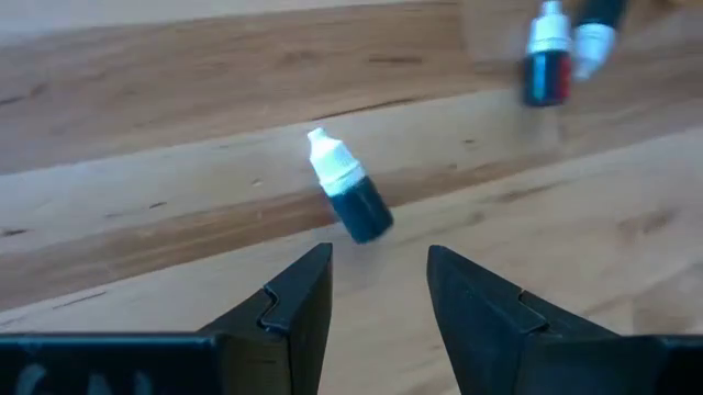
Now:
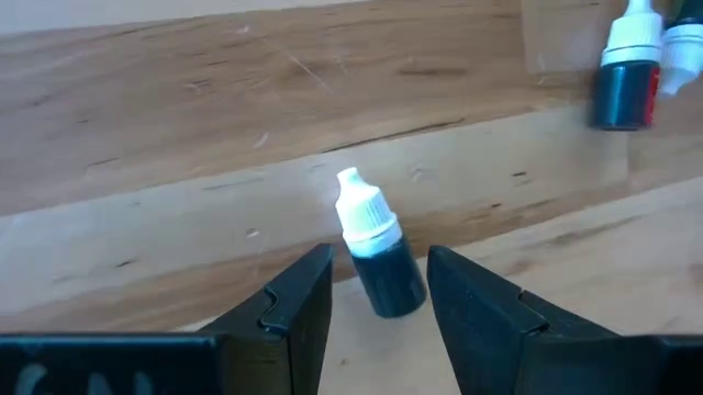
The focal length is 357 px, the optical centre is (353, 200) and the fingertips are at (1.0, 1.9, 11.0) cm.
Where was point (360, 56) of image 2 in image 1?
[339, 47]
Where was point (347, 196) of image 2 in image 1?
[317, 149]
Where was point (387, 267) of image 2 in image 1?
[355, 200]
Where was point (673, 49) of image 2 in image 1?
[582, 43]
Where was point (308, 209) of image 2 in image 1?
[299, 165]
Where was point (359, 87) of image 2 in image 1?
[338, 71]
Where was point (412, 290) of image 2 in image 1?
[377, 218]
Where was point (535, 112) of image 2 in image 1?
[476, 91]
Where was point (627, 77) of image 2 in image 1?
[547, 63]
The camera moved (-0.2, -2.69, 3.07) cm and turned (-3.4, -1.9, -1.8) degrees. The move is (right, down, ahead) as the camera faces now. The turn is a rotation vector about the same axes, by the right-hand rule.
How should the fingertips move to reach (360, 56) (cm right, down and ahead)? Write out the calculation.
In image 1: (339, 47)
Lens distortion: small
Without the rotation = (339, 47) rotated by (3.4, 1.9, 1.8) degrees = (356, 21)
Shift in y = 21 − 56 = -35 px
Pixels from centre = 21 − 200 = -179 px
Depth = (focal length × move down − pixels from centre × move ahead) / shift = (357 × (-2.69) − (-179) × 3.07) / (-35) = (-960.33 − (-549.53)) / (-35) = -410.8 / (-35) = 11.7 cm
Right of the camera = (x − centre x) × depth / focal length = (360 − 353) × 11.7 / 357 = 0.2 cm
Down from the camera = (y − centre y) × depth / focal length = (56 − 200) × 11.7 / 357 = -4.7 cm
From the fingertips = (right, down, depth) − fingertips = (0.2, -4.7, 11.7) − (1.0, 1.9, 11.0) = (-0.8, -6.6, 0.7) cm
Between the fingers? no
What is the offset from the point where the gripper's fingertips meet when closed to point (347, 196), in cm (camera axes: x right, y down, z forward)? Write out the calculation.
In image 1: (317, 149)
Lens distortion: small
Without the rotation = (317, 149) rotated by (3.4, 1.9, 1.8) degrees = (331, 126)
Shift in y = 126 − 196 = -70 px
Pixels from centre = 126 − 200 = -74 px
Depth = (focal length × move down − pixels from centre × move ahead) / shift = (357 × (-2.69) − (-74) × 3.07) / (-70) = (-960.33 − (-227.18)) / (-70) = -733.15 / (-70) = 10.5 cm
Right of the camera = (x − centre x) × depth / focal length = (347 − 353) × 10.5 / 357 = -0.2 cm
Down from the camera = (y − centre y) × depth / focal length = (196 − 200) × 10.5 / 357 = -0.1 cm
From the fingertips = (right, down, depth) − fingertips = (-0.2, -0.1, 10.5) − (1.0, 1.9, 11.0) = (-1.2, -2.0, -0.5) cm
Between the fingers? no
